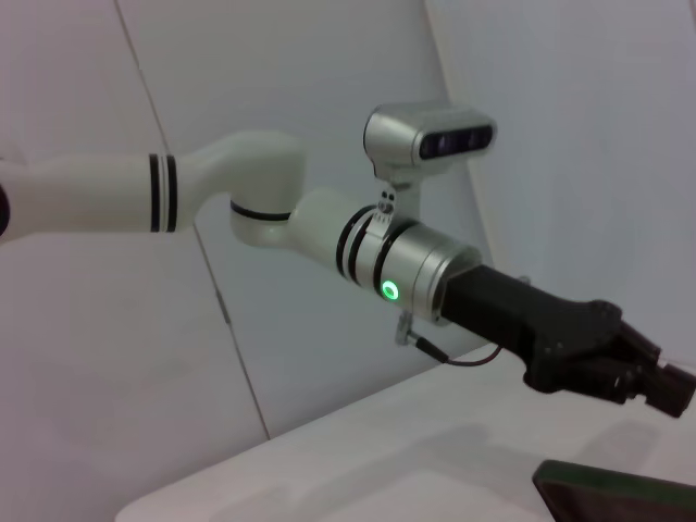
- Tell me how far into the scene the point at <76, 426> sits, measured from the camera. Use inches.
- 30.2 in.
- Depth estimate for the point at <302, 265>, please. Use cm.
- 86.5 cm.
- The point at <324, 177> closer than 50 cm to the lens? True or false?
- False.
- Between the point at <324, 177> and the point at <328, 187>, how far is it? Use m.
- 0.014 m.
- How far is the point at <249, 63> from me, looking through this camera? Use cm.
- 82.2 cm.
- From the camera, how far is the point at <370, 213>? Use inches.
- 20.2 in.
